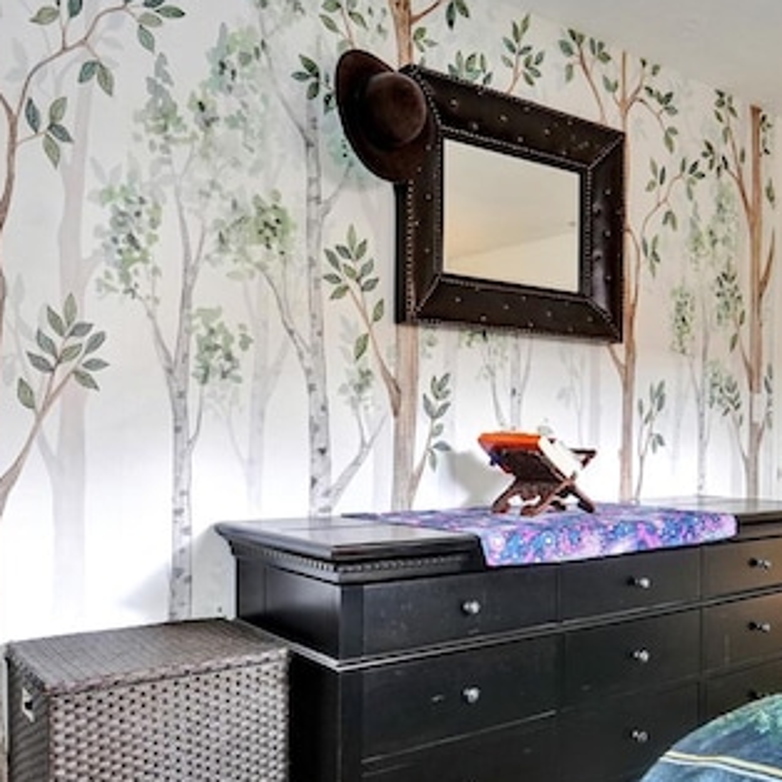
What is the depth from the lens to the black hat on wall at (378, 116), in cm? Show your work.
Edge pixels: (359, 49), (397, 185)
Physical size across the line of sight ≈ 39.9 cm
Size in the image = √((397 - 359)² + (185 - 49)²) = 141 px
Focal length ≈ 840 px
Depth = focal length × physical size / size in the image = 840 × 39.9 / 141 = 237.7 cm
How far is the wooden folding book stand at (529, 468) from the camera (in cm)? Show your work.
Edge pixels: (481, 450), (596, 451)
Physical size across the line of sight ≈ 35.0 cm
Size in the image = √((596 - 481)² + (451 - 450)²) = 115 px
Depth = focal length × physical size / size in the image = 840 × 35.0 / 115 = 255.7 cm
